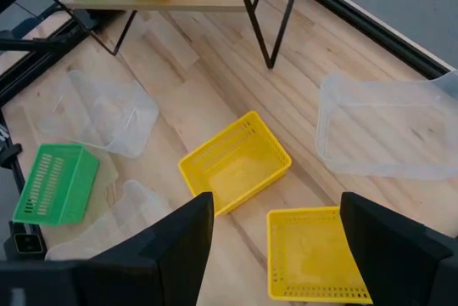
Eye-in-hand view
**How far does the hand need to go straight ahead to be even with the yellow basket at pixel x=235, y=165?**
About 34.8 centimeters, forward only.

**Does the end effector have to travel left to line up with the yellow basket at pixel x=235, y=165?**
Yes.

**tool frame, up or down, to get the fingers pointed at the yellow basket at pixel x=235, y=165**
You'd move down.

